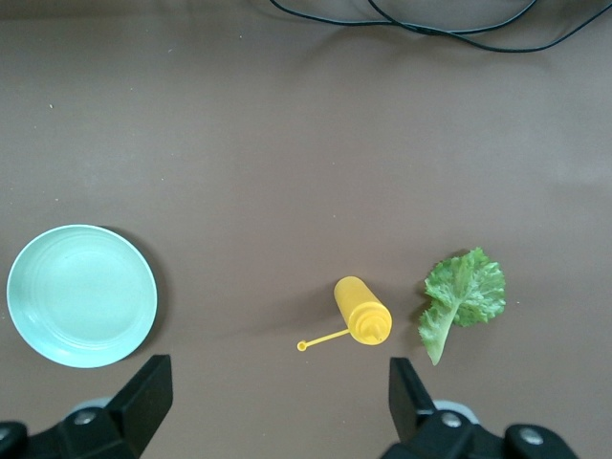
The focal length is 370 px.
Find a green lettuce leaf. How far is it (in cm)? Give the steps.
Position in the image: (464, 286)
Endpoints: (419, 328), (498, 265)
Size in the image = √((498 - 419)² + (328 - 265)²) = 101 px
Actual size ≈ 14.9 cm
Distance = focal length × actual size / size in the image = 370 × 14.9 / 101 = 54.6 cm
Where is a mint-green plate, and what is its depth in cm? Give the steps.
Position in the image: (81, 292)
Endpoints: (7, 296), (156, 296)
Size in the image = 156 - 7 = 149 px
Actual size ≈ 19.9 cm
Distance = focal length × actual size / size in the image = 370 × 19.9 / 149 = 49.4 cm
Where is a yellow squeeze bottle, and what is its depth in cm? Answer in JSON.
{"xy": [368, 319], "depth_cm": 39.4}
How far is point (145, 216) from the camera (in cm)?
52.0
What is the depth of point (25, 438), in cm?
10.3
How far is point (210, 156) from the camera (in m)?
0.518
